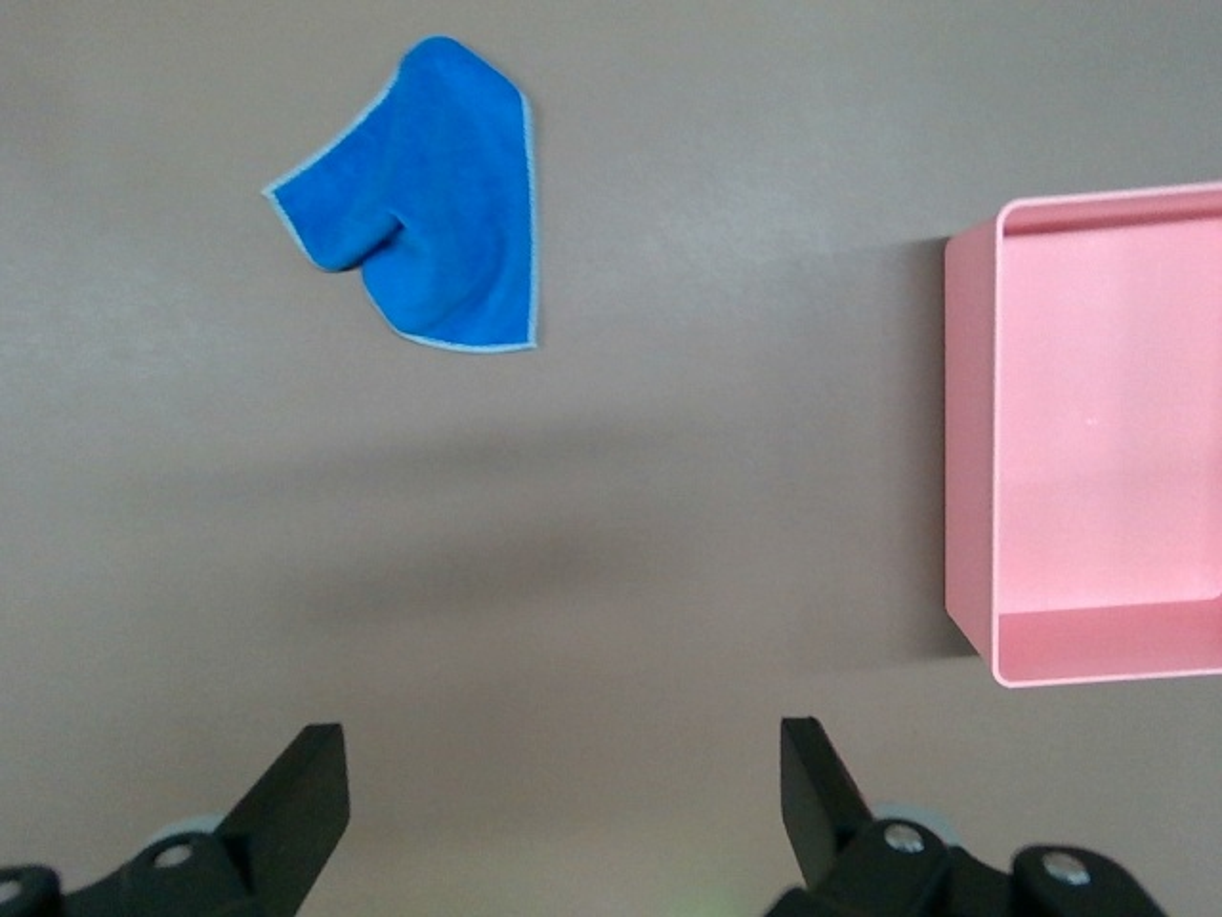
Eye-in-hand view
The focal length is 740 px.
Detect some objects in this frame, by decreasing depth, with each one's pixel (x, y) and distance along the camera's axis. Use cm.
- pink plastic bin: [1083, 335], 55.7 cm
- blue cloth: [428, 191], 53.5 cm

